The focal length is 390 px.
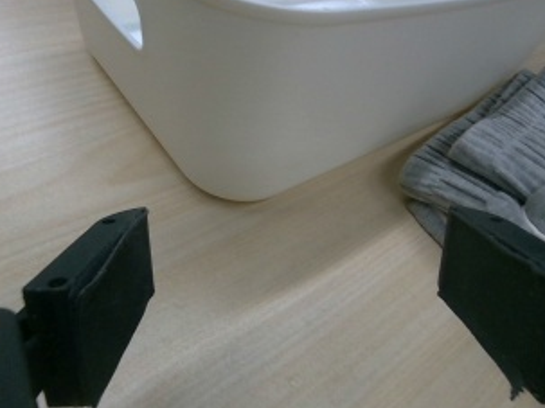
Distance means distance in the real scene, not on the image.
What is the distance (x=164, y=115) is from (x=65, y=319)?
123mm

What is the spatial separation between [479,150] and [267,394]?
0.449ft

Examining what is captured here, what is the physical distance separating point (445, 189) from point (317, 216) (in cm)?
5.9

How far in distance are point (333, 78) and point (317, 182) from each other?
76mm

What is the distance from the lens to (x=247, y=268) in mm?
162

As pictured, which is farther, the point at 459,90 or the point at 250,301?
the point at 459,90

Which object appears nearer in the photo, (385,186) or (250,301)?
(250,301)

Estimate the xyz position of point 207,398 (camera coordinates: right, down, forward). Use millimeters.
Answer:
(-21, 64, 128)

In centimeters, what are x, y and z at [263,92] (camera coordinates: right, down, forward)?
(-0.3, -3.7, 12.8)

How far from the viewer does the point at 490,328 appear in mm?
80

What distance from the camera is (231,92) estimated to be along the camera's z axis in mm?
129

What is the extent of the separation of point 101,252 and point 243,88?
0.07 m

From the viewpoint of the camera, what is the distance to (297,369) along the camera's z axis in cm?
13.9

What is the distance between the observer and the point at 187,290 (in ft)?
0.50

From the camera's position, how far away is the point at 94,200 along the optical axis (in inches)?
6.70

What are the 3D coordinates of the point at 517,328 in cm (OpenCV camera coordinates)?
(4.5, 2.3, 7.3)

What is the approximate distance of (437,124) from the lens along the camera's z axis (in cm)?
25.4

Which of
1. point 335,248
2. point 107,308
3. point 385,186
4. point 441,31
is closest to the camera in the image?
point 107,308

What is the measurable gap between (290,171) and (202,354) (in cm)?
8.3

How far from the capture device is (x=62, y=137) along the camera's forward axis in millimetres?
191

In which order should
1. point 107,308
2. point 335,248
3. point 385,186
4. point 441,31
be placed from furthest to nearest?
point 385,186 > point 335,248 > point 441,31 > point 107,308

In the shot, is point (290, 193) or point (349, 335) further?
point (290, 193)

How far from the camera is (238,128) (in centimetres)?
14.1
